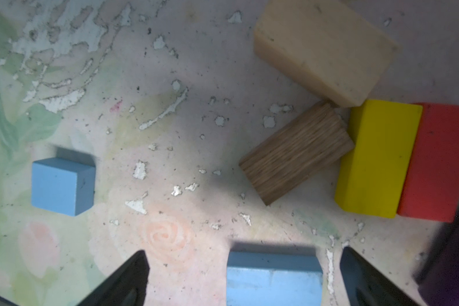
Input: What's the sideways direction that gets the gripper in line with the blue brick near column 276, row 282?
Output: Right
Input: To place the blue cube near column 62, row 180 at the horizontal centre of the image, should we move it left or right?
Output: Right
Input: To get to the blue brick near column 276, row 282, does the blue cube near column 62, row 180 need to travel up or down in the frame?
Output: Down
